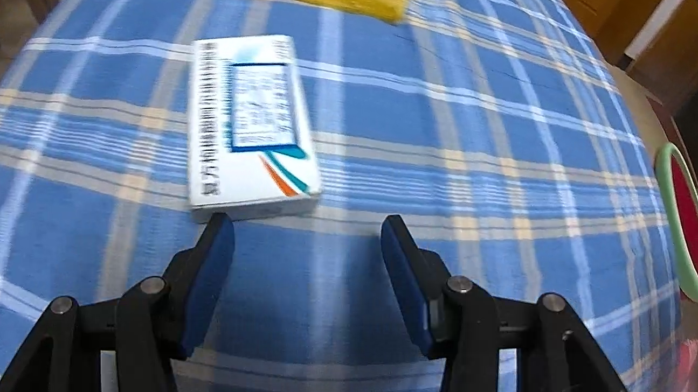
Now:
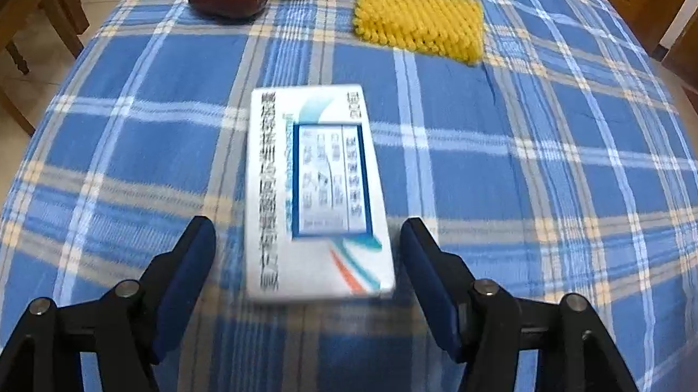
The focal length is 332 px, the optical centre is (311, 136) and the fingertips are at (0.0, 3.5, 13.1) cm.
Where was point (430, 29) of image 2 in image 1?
out of view
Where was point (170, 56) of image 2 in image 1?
[132, 7]
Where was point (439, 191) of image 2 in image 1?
[349, 114]
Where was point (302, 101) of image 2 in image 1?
[240, 46]
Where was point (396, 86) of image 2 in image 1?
[320, 34]
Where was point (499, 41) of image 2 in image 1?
[425, 8]
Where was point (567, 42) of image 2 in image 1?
[500, 17]
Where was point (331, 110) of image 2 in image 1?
[265, 53]
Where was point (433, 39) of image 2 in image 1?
[359, 1]
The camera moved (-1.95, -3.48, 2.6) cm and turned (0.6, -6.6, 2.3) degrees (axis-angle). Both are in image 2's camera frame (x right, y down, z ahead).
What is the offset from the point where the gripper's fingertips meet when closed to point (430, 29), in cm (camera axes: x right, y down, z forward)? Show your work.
In image 1: out of view, so can't triangulate
Estimated depth ≈ 17.9 cm
Right of the camera ≈ 7.0 cm
Down from the camera ≈ -6.2 cm
Offset = (right, down, depth) - fingertips = (7.0, -6.2, 17.9) - (0.0, 3.5, 13.1) = (7.0, -9.7, 4.8) cm
Would the fingertips close on that exact spot? no
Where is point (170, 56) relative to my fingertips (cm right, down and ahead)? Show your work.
In image 1: (132, 7)
Lens distortion: too large to triangulate
Estimated depth ≈ 18.0 cm
Right of the camera ≈ -8.4 cm
Down from the camera ≈ -4.7 cm
Offset = (right, down, depth) - fingertips = (-8.4, -4.7, 18.0) - (0.0, 3.5, 13.1) = (-8.4, -8.2, 4.9) cm
Would the fingertips close on that exact spot? no
